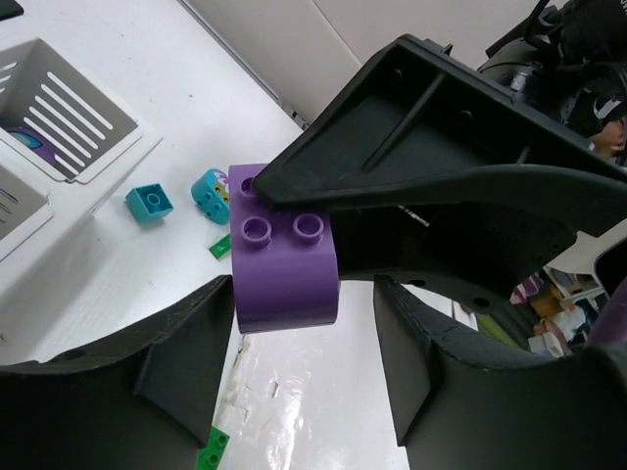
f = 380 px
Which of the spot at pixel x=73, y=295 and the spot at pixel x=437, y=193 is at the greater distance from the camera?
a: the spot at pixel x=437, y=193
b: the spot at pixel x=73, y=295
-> b
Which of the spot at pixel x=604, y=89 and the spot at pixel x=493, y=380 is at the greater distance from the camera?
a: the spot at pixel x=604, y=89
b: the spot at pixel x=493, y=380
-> a
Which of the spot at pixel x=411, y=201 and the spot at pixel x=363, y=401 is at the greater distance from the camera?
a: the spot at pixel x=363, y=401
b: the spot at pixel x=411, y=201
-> a
